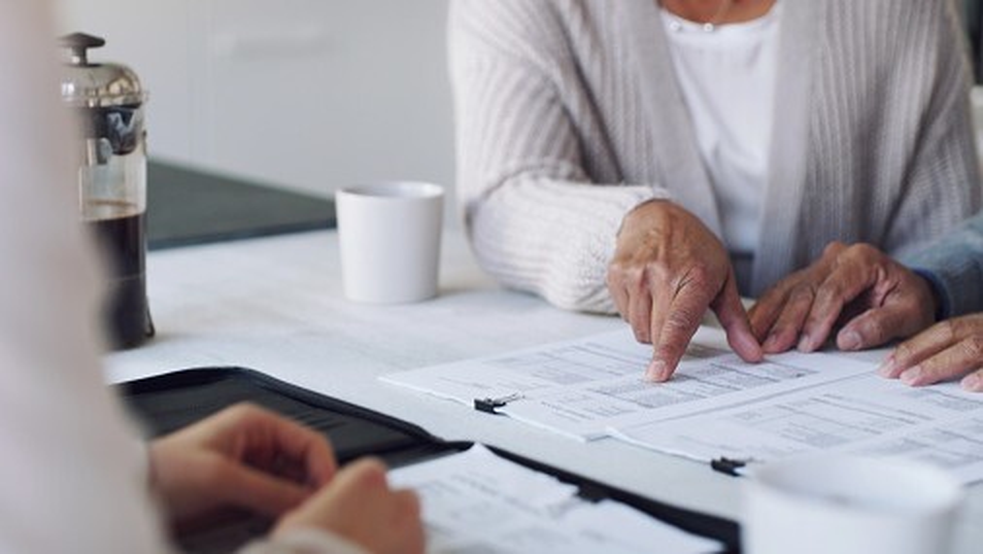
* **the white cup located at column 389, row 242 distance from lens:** 192.2 cm
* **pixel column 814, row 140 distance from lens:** 212.3 cm
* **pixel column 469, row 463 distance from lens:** 147.4 cm
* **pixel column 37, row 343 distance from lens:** 116.7 cm
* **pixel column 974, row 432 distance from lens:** 156.5 cm
